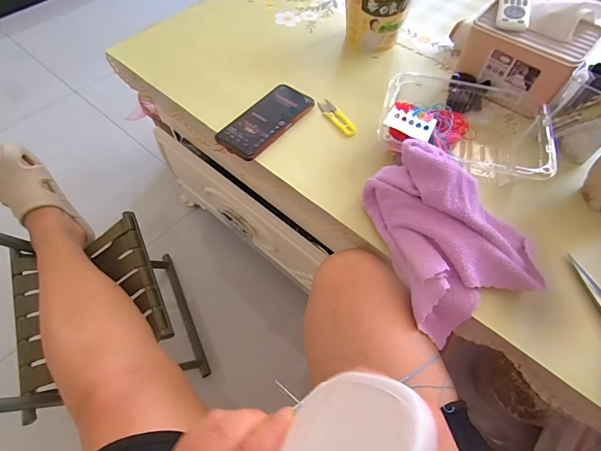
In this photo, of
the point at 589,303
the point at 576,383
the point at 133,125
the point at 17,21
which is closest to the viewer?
the point at 576,383

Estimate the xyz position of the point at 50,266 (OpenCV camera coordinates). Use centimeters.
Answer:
(-45.6, 7.5, 63.3)

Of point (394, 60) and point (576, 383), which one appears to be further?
point (394, 60)

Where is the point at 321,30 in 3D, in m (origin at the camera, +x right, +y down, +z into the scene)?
(0.042, -0.398, 0.709)

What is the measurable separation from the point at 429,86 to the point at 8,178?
80.4 centimetres

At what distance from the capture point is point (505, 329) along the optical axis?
383mm

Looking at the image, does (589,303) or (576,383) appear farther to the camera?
(589,303)

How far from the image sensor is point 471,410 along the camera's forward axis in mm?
677

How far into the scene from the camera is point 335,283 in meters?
0.42

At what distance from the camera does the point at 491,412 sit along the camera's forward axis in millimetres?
666

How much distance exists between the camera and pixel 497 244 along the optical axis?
402 mm

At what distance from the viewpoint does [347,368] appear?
0.39m

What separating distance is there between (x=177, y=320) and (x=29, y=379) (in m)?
0.40

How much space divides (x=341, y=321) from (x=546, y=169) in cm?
31.8

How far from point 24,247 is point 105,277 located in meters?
0.20

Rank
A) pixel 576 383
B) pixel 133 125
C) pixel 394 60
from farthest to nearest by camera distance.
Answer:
pixel 133 125 > pixel 394 60 > pixel 576 383

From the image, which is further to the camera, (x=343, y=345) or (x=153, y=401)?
(x=153, y=401)

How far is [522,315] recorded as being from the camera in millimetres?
390

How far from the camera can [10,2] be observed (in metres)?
1.80

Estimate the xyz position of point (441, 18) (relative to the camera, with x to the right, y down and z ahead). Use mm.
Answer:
(298, -438, 735)

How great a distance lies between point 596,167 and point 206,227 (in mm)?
1110

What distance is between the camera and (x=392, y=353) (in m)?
0.38

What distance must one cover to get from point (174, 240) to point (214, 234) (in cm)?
14.5
